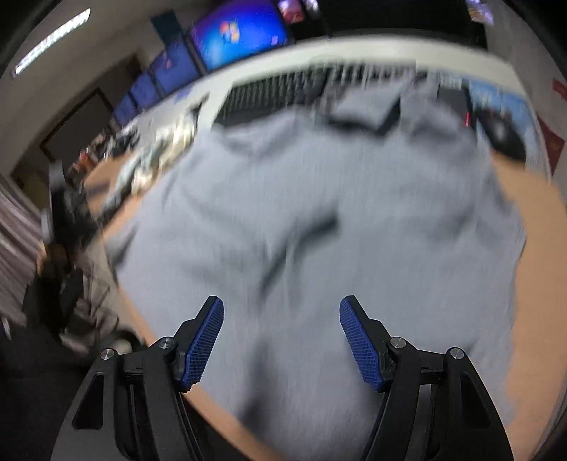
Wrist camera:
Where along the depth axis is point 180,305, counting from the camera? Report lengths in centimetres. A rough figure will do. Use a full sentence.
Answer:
The estimated depth of point 180,305 from the camera is 19 cm.
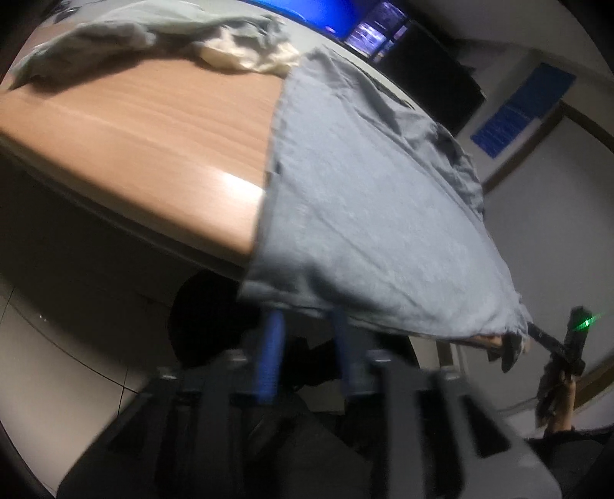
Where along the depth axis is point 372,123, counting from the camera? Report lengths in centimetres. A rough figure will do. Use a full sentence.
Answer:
The estimated depth of point 372,123 from the camera is 33 cm.
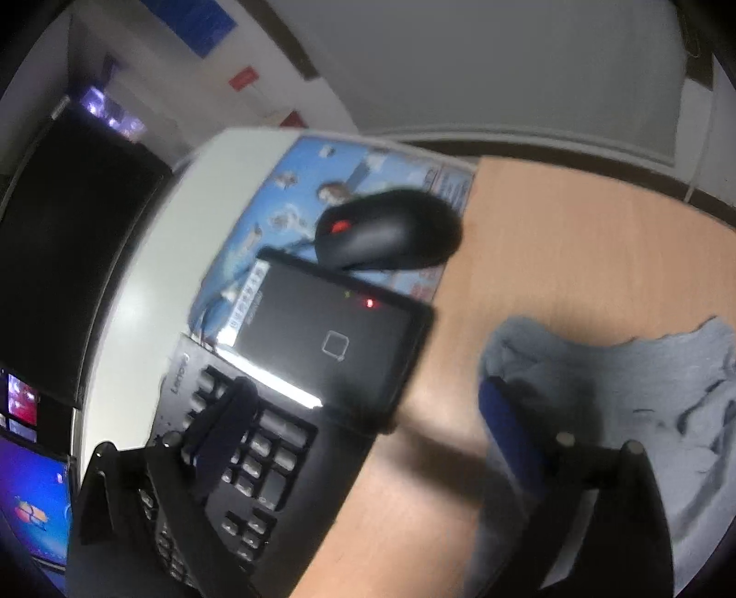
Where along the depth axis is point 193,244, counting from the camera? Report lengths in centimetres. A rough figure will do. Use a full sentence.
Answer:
The estimated depth of point 193,244 from the camera is 25 cm.
